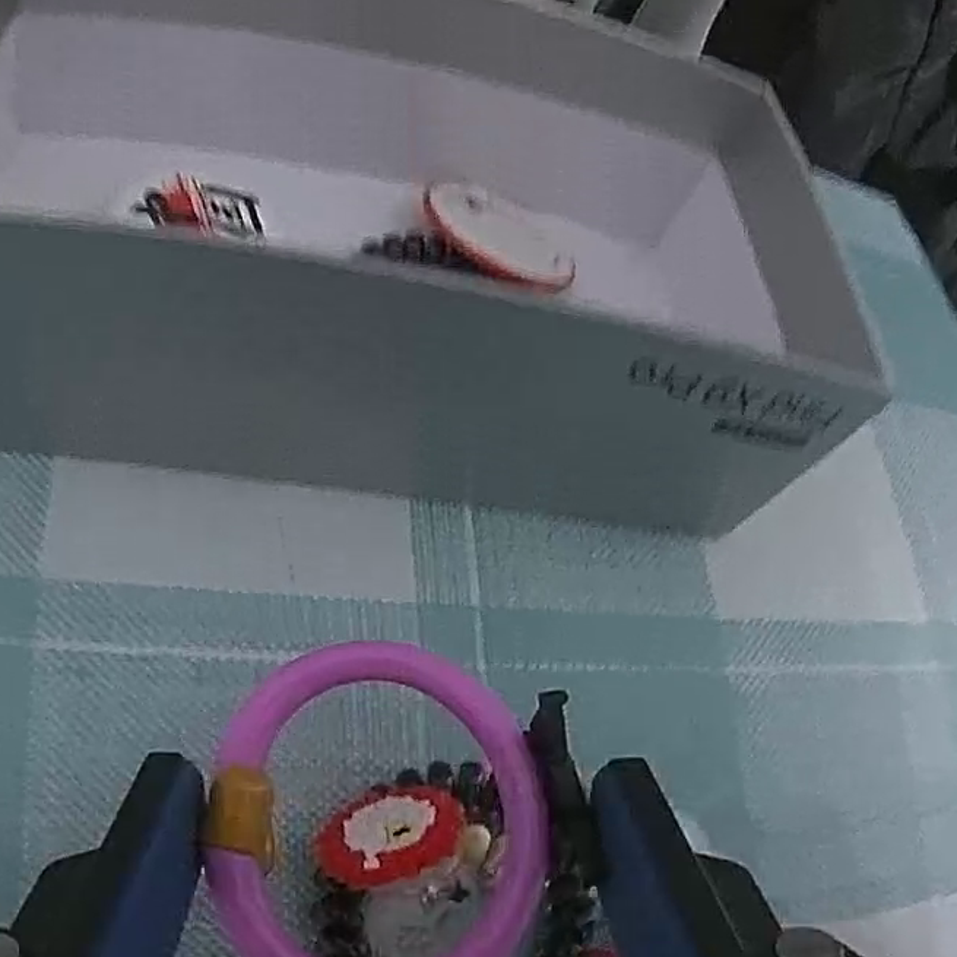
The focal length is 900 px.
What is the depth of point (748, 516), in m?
0.19
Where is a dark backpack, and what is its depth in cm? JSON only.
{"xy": [941, 75], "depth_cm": 34.5}
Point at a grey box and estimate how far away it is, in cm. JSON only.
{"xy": [704, 358], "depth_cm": 14.0}
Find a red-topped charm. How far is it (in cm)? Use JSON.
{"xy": [389, 833], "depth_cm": 13.5}
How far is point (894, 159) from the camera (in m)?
0.38
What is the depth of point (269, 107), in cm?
19.5
